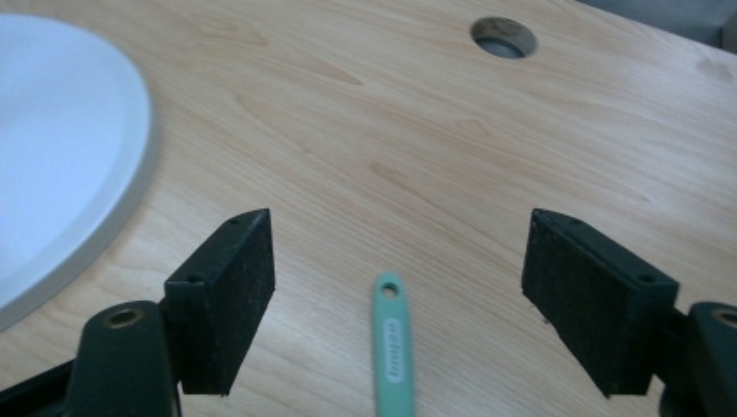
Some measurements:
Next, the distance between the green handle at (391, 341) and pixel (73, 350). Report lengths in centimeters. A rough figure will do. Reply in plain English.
The green handle at (391, 341) and pixel (73, 350) sit about 12 cm from each other.

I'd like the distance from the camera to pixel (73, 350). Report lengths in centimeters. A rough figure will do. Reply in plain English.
The distance from the camera to pixel (73, 350) is 14 cm.

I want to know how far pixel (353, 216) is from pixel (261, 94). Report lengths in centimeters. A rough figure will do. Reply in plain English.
Between pixel (353, 216) and pixel (261, 94), the distance is 10 cm.

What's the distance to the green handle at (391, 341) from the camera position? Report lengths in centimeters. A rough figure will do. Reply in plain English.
The estimated depth of the green handle at (391, 341) from the camera is 15 cm.

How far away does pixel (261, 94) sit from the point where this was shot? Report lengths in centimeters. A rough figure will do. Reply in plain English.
The camera is separated from pixel (261, 94) by 22 cm.

